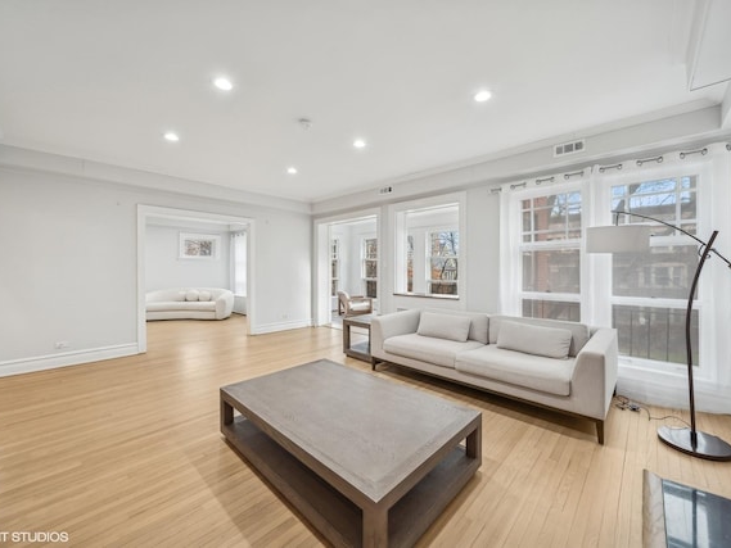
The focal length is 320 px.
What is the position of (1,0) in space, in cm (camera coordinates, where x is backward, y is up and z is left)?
(-173, 144, 190)

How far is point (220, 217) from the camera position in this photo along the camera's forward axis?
5722mm

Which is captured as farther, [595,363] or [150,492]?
[595,363]

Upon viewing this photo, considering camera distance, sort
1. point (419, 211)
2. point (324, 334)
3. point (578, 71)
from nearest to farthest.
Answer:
1. point (578, 71)
2. point (419, 211)
3. point (324, 334)

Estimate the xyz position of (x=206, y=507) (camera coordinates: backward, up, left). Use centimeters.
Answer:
(-175, -127, 86)

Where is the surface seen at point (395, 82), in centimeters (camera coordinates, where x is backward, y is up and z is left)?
(-243, 146, -23)

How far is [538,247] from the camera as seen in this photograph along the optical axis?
3.80m

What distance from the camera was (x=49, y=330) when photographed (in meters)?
4.15

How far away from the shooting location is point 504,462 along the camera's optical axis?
2.12 m

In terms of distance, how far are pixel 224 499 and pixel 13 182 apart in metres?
4.64

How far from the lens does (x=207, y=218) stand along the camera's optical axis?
5633 millimetres

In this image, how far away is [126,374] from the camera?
3.95 m

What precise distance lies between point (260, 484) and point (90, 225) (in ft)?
14.4

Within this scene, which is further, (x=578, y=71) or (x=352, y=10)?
(x=578, y=71)

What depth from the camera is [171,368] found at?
4.16 metres

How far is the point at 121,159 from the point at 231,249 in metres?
5.54

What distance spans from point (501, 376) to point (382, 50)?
2717 millimetres

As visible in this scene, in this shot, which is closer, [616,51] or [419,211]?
[616,51]

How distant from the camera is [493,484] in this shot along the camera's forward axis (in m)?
1.90

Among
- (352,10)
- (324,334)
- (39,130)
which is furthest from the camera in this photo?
(324,334)

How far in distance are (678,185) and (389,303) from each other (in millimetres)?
3787

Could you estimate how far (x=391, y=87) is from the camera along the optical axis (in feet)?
8.18

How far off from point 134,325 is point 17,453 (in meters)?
2.78
